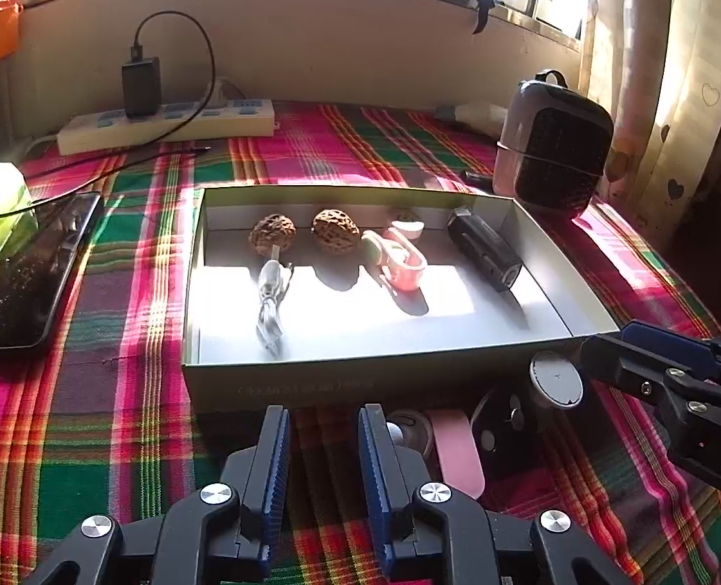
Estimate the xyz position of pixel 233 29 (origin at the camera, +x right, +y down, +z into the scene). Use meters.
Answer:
(-0.158, -0.357, 0.426)

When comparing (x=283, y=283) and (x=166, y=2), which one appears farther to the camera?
(x=166, y=2)

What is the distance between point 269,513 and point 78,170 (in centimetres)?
40.0

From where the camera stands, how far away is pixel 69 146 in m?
0.334

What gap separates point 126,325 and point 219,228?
0.320 feet

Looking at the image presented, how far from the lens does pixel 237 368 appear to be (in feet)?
0.472

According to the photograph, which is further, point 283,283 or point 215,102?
point 215,102

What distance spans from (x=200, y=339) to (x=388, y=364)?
96mm

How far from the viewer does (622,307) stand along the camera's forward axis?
292mm

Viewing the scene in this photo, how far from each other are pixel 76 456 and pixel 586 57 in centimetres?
74.7

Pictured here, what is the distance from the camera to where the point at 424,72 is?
546 millimetres

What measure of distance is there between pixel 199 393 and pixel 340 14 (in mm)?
531

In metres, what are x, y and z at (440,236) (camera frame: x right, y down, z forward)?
(0.063, -0.044, 0.301)

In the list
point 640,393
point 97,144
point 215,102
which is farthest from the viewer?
point 215,102

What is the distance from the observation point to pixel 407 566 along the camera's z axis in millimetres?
64

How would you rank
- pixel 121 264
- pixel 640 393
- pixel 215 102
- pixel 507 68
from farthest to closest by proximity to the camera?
1. pixel 507 68
2. pixel 215 102
3. pixel 121 264
4. pixel 640 393

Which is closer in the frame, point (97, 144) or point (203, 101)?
point (97, 144)

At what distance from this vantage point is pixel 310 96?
527mm

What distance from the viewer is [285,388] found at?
15.9 cm

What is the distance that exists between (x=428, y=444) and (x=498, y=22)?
2.132 ft

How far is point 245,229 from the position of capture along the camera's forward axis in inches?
10.39

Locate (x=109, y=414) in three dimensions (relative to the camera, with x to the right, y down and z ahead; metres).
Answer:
(-0.116, 0.056, 0.150)

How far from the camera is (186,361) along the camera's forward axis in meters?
0.141
